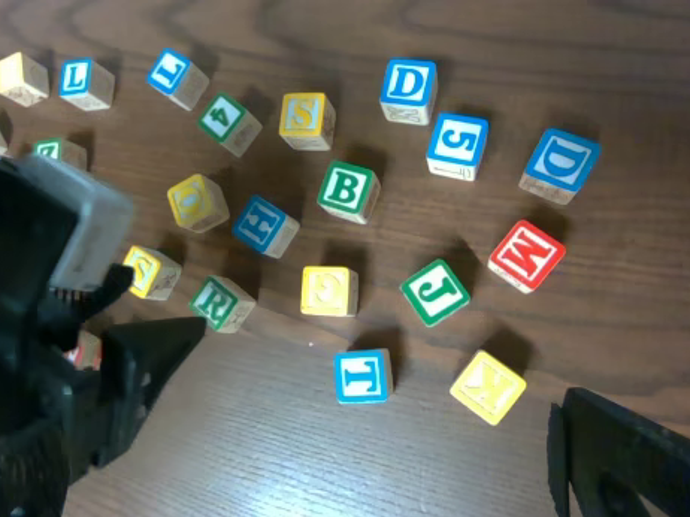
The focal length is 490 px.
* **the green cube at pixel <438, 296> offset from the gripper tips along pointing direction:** 18 cm
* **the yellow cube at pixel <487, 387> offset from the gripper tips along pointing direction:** 14 cm
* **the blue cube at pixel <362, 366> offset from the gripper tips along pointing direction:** 17 cm
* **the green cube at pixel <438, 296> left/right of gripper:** Right
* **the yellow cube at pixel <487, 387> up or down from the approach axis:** Down
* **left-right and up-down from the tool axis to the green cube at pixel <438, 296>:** Right 8 cm; down 6 cm
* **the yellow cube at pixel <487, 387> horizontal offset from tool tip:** Right 11 cm
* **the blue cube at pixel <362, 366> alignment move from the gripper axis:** Right 4 cm; down 10 cm
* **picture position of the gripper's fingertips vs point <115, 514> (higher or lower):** Higher
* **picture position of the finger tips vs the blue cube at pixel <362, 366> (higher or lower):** Lower
